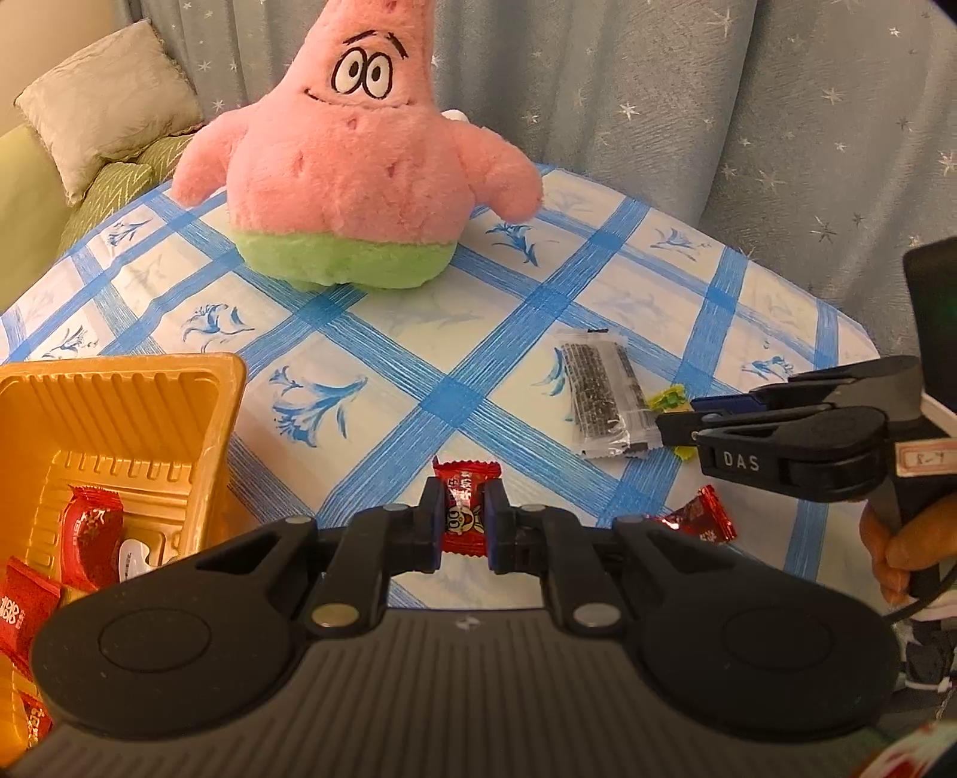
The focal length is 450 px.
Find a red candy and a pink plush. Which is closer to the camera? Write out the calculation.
Red candy: pixel (465, 515), depth ≈ 14.2 cm
Pink plush: pixel (353, 162), depth ≈ 20.8 cm
Compare the depths: 14.2 < 20.8
Closer: red candy
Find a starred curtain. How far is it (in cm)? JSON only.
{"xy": [718, 90], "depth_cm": 29.1}
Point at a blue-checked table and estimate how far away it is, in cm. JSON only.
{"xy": [599, 288], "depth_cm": 32.7}
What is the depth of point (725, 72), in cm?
27.6
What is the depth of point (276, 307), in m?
0.297
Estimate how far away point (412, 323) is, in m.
0.292
